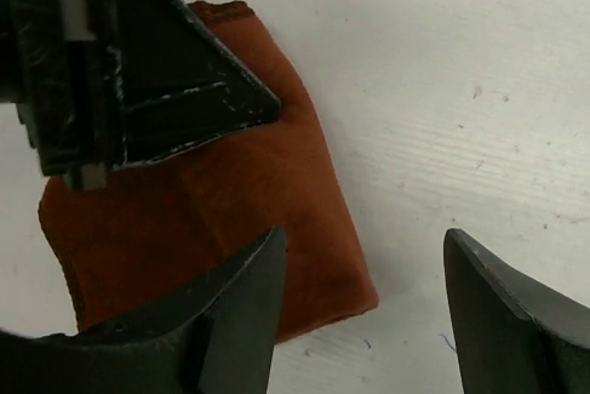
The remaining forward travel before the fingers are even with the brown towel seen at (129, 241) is 4.0 cm.
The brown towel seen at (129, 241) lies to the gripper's left.
